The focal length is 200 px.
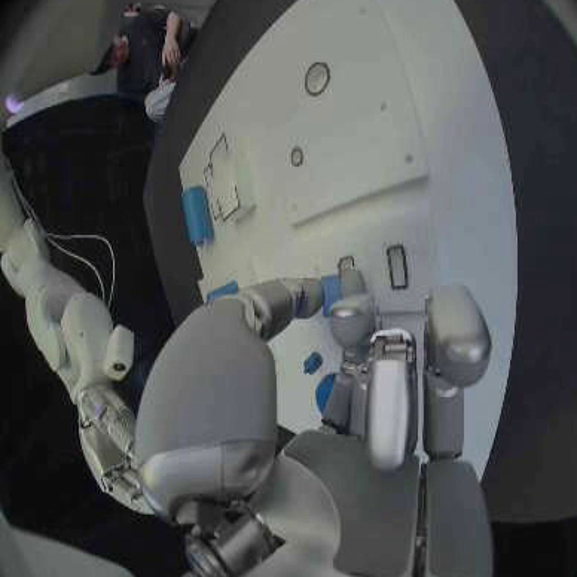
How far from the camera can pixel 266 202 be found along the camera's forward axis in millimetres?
190

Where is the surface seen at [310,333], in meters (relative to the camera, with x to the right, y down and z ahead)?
(0.021, 0.035, 0.194)

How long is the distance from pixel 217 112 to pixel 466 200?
0.265 m

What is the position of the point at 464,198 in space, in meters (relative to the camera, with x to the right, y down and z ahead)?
(0.099, -0.045, 0.085)

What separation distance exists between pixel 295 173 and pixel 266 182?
0.120 feet

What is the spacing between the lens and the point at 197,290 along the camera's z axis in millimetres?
392

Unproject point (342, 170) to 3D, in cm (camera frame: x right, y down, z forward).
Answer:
(3.6, -6.6, 12.9)

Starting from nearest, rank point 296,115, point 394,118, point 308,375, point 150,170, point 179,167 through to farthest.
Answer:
point 394,118
point 296,115
point 308,375
point 179,167
point 150,170

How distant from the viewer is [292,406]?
10.01 inches

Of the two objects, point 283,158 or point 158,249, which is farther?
point 158,249

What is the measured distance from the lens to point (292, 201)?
165mm

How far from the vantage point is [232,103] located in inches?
7.59

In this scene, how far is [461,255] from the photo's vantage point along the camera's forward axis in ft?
0.303

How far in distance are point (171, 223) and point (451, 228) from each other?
0.487 m

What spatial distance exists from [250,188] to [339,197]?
0.331 ft

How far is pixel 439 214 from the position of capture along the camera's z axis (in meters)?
0.097

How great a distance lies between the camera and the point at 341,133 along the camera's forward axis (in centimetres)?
12.2

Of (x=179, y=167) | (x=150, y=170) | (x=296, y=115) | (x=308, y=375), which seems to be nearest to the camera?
(x=296, y=115)

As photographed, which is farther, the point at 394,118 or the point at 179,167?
the point at 179,167

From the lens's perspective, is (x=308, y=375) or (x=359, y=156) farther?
(x=308, y=375)

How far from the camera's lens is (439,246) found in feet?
0.329

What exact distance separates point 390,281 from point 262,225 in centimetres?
13.1

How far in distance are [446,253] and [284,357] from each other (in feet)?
0.619
